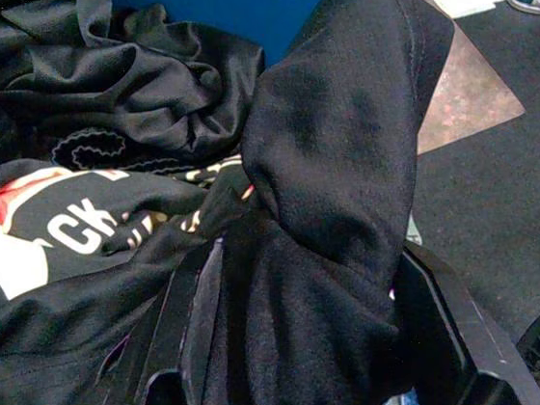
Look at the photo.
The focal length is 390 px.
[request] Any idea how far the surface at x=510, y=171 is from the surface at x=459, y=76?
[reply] Around 0.223 m.
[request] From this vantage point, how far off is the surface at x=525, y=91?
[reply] Around 0.806 m.
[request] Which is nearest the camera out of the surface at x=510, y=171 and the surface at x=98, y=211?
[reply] The surface at x=98, y=211.
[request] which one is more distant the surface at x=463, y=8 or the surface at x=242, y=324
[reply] The surface at x=463, y=8.
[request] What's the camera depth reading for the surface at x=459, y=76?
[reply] Around 0.806 m.
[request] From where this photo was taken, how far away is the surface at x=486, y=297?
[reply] Around 0.643 m.
